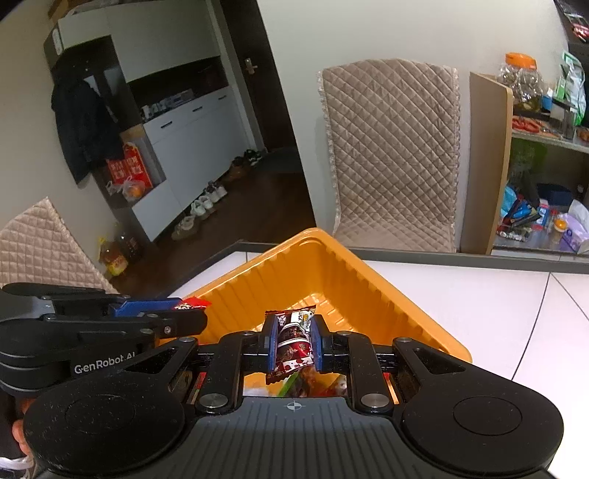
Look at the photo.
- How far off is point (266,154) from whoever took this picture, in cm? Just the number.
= 288.2
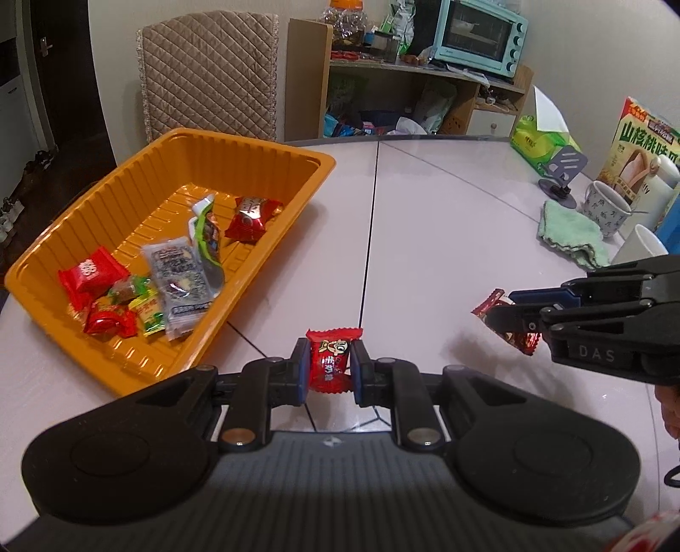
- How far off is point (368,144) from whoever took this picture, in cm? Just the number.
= 48.0
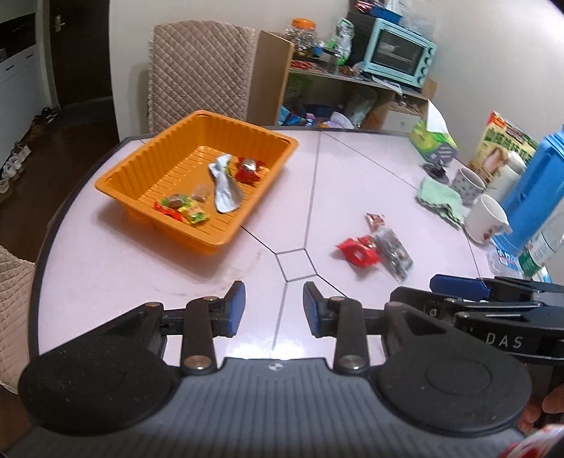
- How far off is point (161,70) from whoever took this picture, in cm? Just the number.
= 85.9
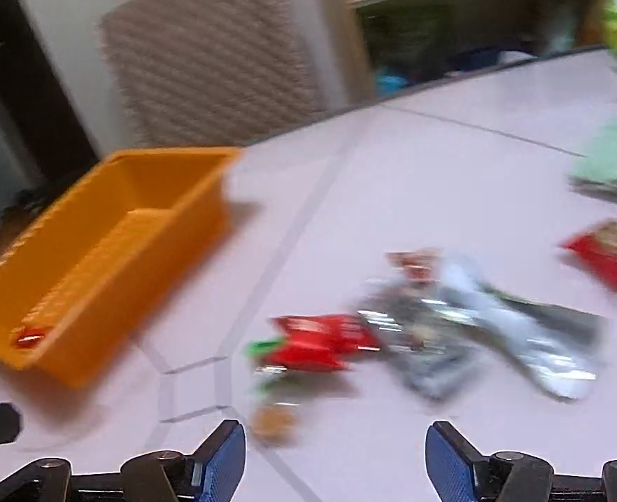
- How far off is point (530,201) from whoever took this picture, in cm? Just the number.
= 39.7
